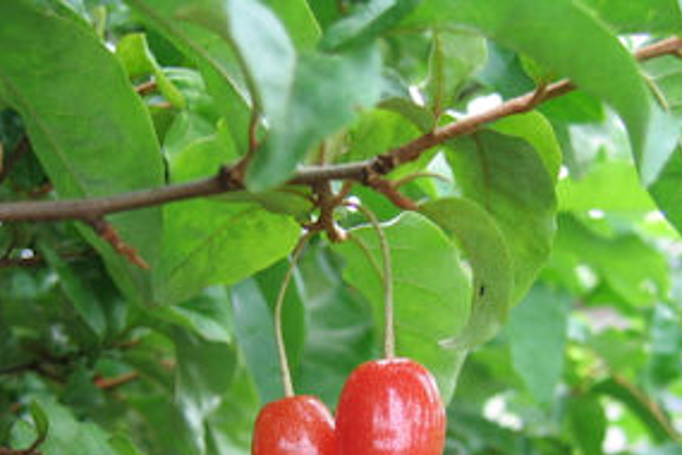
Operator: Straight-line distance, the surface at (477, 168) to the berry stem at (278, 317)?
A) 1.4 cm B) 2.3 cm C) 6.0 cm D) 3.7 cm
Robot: D
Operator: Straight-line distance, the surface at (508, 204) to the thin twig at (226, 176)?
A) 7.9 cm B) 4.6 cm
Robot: B
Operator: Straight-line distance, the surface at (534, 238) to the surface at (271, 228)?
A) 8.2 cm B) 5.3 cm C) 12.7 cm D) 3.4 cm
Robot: D
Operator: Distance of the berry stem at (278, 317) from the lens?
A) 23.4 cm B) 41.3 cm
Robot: A
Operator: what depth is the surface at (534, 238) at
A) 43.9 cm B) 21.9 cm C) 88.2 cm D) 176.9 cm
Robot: B
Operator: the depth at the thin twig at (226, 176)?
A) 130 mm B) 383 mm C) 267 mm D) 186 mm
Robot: D
